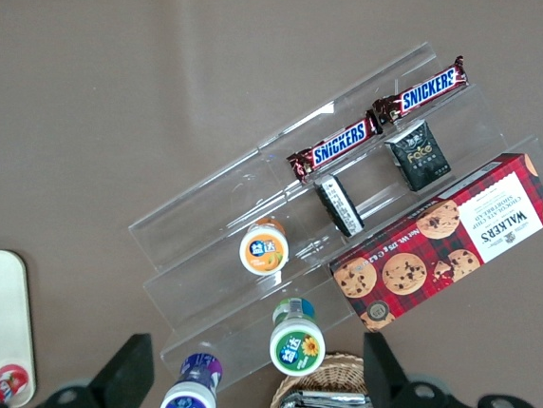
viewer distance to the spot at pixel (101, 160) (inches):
23
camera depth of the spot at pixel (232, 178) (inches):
22
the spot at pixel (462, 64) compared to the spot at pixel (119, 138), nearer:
spot at pixel (462, 64)
